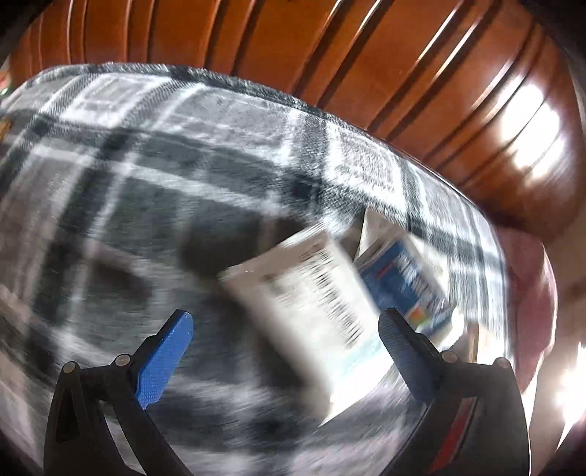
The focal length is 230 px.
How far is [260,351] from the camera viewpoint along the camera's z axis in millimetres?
163

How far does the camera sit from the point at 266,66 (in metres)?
0.277

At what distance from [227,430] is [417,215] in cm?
34.0

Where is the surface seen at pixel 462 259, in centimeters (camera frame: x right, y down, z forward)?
(30.0, 2.3, 30.1)

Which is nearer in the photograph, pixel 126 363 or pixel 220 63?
pixel 126 363

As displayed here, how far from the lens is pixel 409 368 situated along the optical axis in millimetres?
75

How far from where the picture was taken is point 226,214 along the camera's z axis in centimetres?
19.3

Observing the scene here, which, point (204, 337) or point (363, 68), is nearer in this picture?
point (204, 337)

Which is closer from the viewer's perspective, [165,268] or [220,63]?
[165,268]

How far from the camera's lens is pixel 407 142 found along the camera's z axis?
39.1cm

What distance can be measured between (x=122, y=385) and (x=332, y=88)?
430 mm

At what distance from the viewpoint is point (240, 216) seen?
0.647ft

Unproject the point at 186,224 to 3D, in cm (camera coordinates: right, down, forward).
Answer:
(-8.6, -1.8, 17.7)

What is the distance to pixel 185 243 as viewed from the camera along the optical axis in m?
0.172

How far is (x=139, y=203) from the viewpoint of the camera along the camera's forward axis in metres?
0.166

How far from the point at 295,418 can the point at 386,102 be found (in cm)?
47.1
